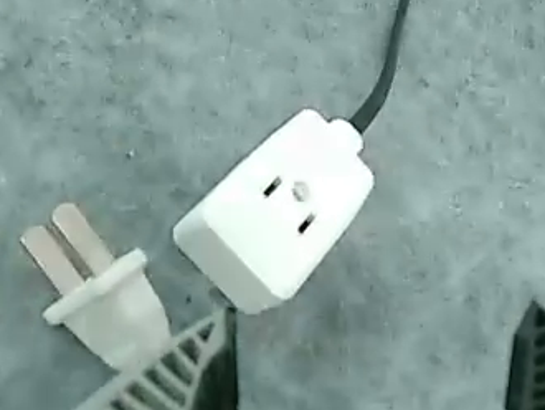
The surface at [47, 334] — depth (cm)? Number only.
16.0
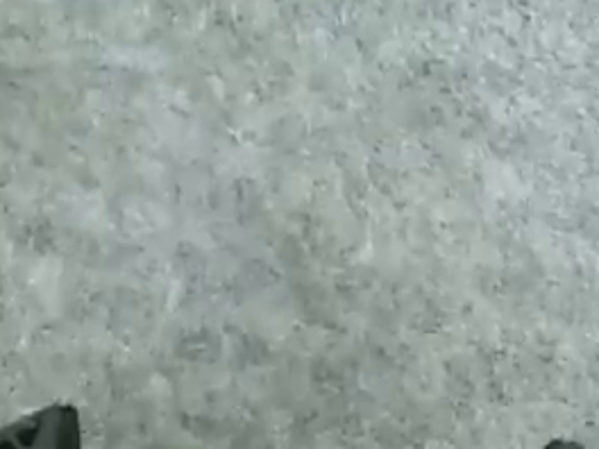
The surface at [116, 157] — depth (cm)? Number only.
18.2
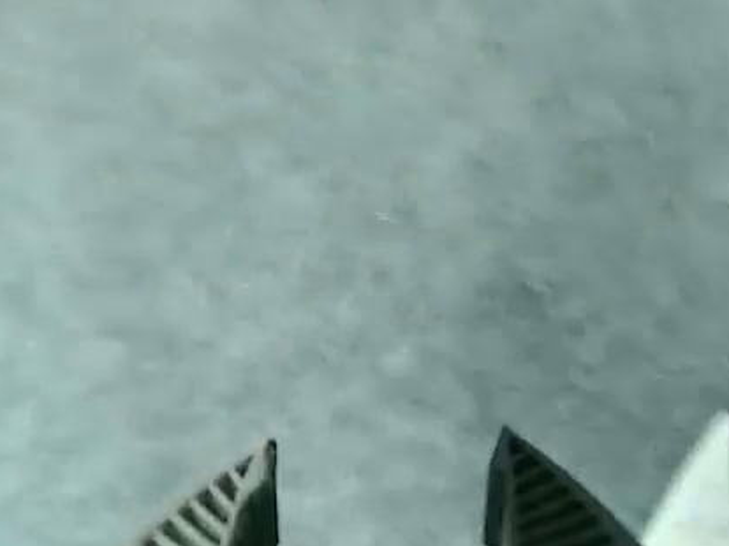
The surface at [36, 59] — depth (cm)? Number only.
24.8
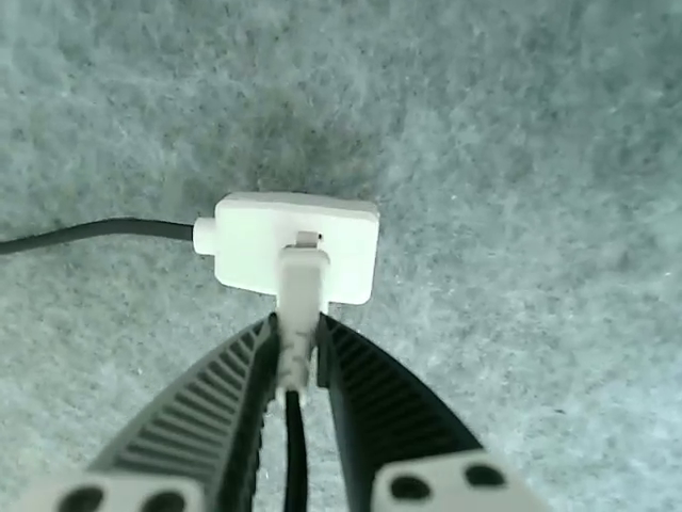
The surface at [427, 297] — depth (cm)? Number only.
16.5
